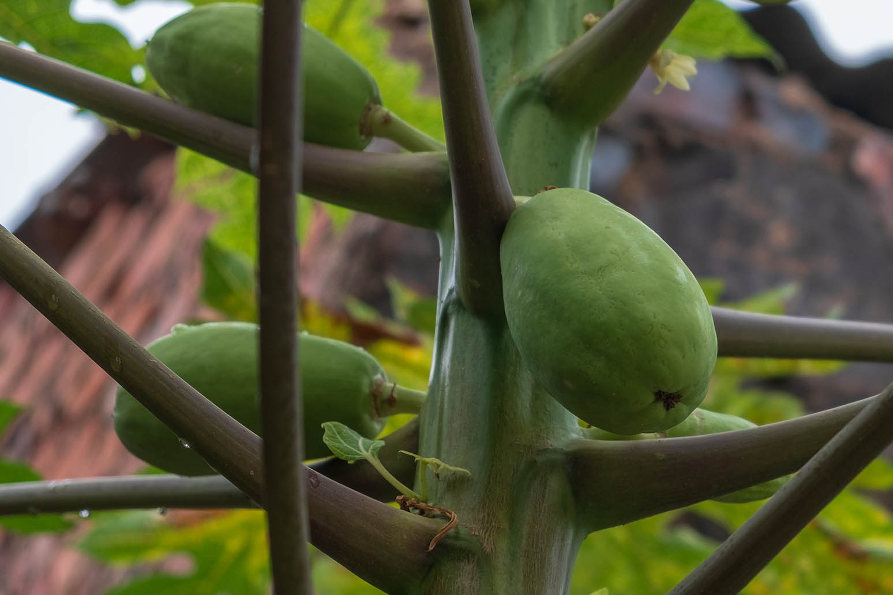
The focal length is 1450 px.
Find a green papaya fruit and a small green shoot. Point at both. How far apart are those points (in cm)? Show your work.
Green papaya fruit: at (238, 390), depth ≈ 76.9 cm
Small green shoot: at (360, 452), depth ≈ 69.8 cm
Difference across the image ≈ 7.6 cm
Depth difference = 76.9 - 69.8 = 7.1 cm
Distance = sqrt(difference across the image^2 + depth difference^2) = sqrt(7.6^2 + 7.1^2) = 10.4 cm
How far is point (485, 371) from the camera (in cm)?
72.8
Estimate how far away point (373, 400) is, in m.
0.799
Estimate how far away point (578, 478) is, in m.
0.713
